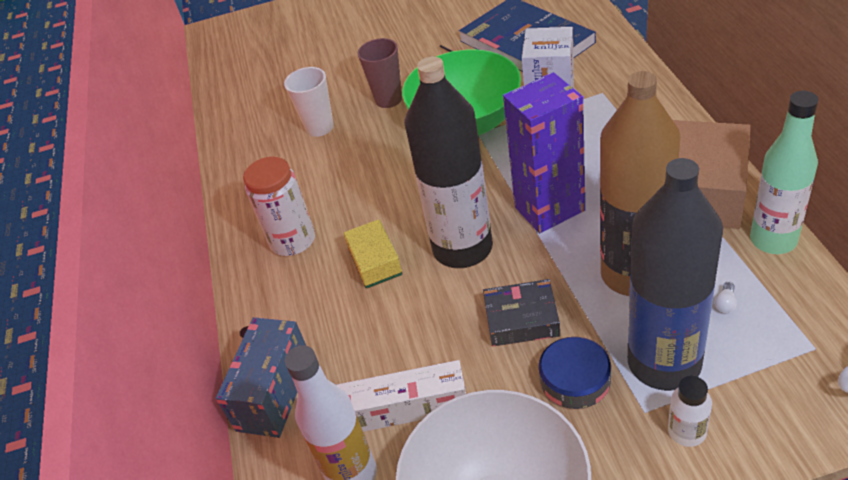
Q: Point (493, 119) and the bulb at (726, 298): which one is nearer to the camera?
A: The bulb at (726, 298)
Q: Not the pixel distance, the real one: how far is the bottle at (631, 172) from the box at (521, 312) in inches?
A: 9.3 inches
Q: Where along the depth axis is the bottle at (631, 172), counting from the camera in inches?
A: 36.2 inches
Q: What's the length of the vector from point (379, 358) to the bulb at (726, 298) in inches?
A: 17.3 inches
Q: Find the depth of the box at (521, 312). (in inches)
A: 41.2 inches
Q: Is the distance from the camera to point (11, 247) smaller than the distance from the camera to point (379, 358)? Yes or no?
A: No
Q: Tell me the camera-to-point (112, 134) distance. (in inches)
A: 35.7 inches
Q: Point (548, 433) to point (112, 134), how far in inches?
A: 22.8 inches
